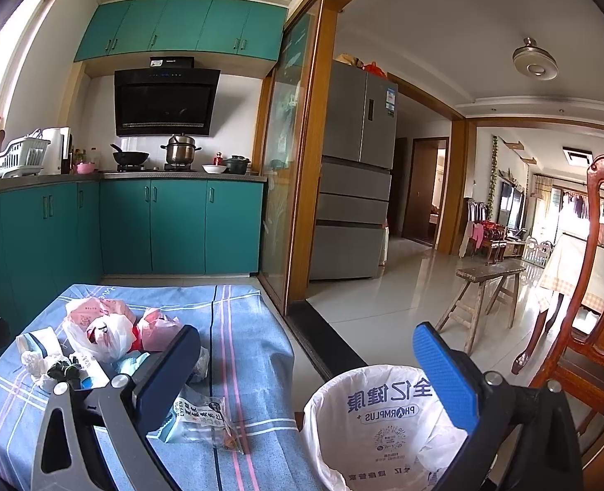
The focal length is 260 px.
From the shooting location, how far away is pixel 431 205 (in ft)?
15.622

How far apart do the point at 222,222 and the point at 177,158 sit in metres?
0.651

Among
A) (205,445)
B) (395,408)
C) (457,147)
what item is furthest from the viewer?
(457,147)

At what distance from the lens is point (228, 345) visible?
1.287ft

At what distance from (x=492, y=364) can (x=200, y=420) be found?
4.879ft

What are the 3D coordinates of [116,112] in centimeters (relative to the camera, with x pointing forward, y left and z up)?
(150.6, 157.4, 113.9)

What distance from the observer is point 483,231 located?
325.1 cm

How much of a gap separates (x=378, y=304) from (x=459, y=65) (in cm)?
303.8

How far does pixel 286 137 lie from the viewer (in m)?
1.530

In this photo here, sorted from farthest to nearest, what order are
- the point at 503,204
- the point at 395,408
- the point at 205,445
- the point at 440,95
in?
1. the point at 503,204
2. the point at 440,95
3. the point at 395,408
4. the point at 205,445

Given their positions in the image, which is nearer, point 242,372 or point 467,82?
point 242,372

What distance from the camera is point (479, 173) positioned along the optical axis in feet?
11.950

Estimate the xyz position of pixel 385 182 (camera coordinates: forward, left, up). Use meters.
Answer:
(2.057, -0.708, 0.542)

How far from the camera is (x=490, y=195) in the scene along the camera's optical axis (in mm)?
3897

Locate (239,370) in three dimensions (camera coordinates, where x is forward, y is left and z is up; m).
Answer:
(0.334, 0.092, -0.182)

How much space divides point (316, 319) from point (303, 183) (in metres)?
0.811

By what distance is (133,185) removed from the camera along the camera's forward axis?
4.870 feet

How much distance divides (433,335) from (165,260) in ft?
6.386

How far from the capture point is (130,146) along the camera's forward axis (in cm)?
175.6

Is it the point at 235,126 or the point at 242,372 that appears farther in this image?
the point at 235,126

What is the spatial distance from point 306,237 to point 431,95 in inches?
124.56

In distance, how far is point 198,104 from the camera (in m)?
1.766

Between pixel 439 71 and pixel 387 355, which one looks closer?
pixel 387 355
